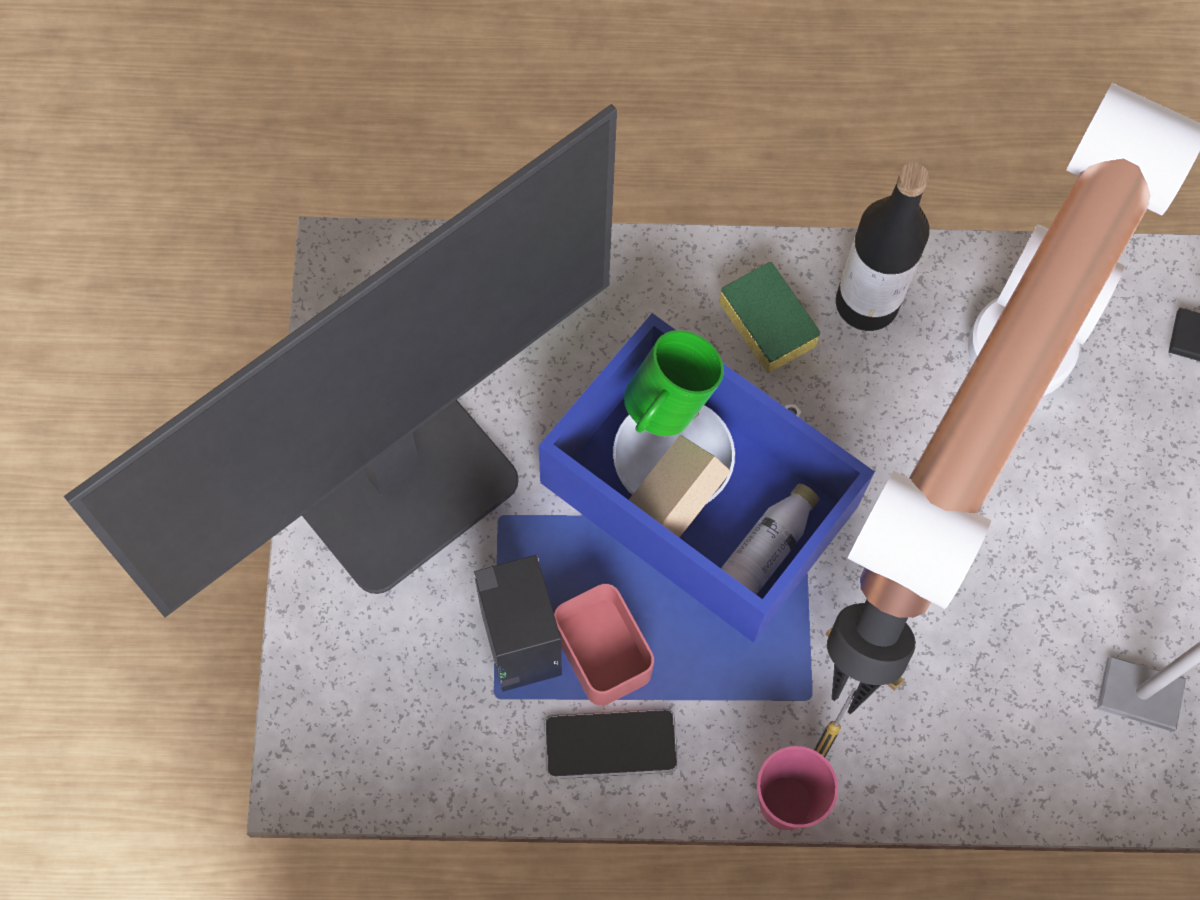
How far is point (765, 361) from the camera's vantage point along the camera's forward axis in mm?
2016

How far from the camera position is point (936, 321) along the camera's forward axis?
206.2 cm

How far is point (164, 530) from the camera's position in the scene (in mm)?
1607

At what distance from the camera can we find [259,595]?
2.61 m

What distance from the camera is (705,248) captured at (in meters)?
2.09

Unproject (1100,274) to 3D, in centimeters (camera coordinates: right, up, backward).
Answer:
(47.6, 16.7, -166.2)

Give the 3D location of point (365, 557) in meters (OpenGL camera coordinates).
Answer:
(-0.260, -0.119, -1.940)

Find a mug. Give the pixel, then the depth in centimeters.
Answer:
[665,398], 182.2 centimeters

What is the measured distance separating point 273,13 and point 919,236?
150.2 centimetres

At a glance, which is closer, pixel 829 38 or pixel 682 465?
pixel 682 465

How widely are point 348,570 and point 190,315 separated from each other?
3.191 ft

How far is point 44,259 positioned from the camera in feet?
9.17

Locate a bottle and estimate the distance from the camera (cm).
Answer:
(771,539), 191.0 cm

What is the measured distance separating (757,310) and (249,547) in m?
0.65

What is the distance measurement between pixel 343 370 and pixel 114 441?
1202 mm

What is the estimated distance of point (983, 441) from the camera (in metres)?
1.63

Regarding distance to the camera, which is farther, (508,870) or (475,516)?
(508,870)

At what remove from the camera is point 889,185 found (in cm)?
286.6

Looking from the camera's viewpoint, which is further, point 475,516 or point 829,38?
point 829,38
